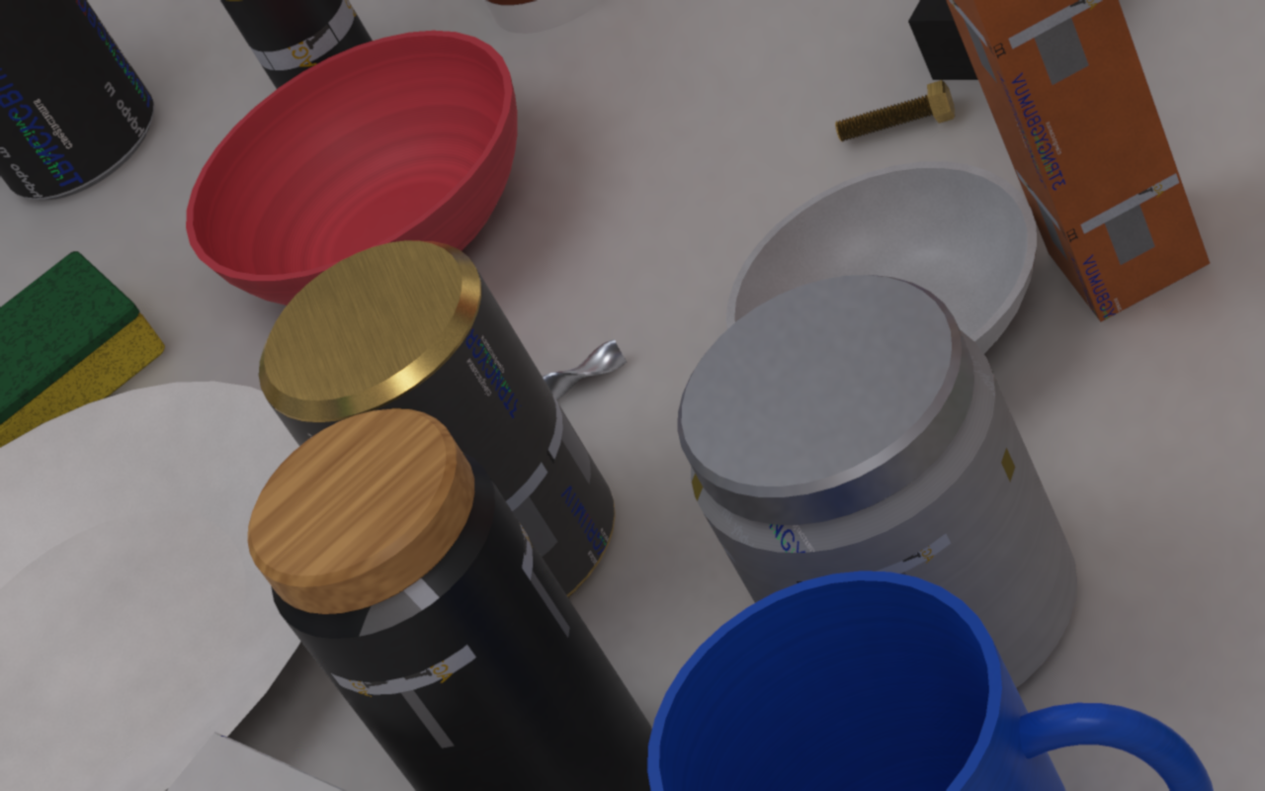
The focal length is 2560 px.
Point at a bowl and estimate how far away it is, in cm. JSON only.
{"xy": [358, 161], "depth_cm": 101.1}
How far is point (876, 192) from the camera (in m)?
0.849
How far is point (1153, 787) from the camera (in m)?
0.671
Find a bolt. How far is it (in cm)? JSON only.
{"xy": [900, 113], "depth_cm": 89.9}
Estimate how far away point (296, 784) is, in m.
0.707
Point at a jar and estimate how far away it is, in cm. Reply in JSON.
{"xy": [441, 615], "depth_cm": 65.7}
